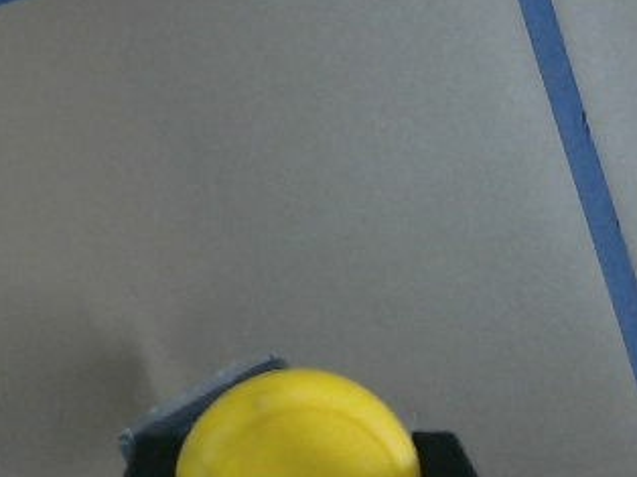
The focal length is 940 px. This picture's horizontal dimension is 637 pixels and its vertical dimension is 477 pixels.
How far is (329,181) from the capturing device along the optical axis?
0.241 meters

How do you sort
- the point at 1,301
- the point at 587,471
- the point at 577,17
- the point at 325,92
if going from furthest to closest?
the point at 587,471 > the point at 577,17 > the point at 325,92 > the point at 1,301

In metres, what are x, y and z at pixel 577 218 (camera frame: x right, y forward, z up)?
(0.072, 0.271, 0.006)

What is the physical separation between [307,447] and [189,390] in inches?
3.58

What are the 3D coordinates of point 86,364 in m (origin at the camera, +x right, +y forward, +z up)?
(-0.055, 0.223, -0.030)

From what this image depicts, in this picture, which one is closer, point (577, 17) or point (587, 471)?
point (577, 17)

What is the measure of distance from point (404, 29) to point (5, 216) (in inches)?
4.38

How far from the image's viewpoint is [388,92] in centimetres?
24.4

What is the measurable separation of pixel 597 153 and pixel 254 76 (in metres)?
0.104

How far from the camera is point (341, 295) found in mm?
246

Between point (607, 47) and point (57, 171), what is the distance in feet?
0.514

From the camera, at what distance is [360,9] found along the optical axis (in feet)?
0.779

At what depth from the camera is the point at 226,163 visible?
229 mm

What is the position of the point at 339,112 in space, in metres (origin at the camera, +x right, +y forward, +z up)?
(0.005, 0.239, 0.032)

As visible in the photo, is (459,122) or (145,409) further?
(459,122)

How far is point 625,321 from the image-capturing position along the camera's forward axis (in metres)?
0.282

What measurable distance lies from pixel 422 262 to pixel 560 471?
0.076 m

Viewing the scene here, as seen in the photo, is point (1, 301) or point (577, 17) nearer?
point (1, 301)

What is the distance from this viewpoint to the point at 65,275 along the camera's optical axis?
21.8cm

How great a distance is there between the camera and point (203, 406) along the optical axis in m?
0.203

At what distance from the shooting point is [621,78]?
0.891ft

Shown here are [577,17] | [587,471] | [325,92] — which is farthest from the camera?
[587,471]

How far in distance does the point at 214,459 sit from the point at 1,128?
103 millimetres
